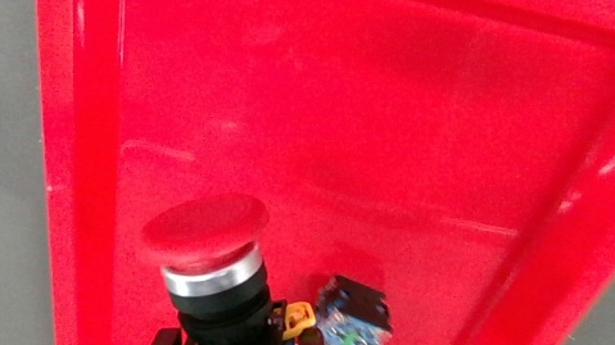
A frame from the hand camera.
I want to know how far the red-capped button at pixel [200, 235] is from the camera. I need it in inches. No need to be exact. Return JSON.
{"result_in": 5}

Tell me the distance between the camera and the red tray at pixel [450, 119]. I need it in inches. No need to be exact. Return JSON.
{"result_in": 9}

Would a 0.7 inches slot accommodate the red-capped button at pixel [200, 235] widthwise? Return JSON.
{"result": false}

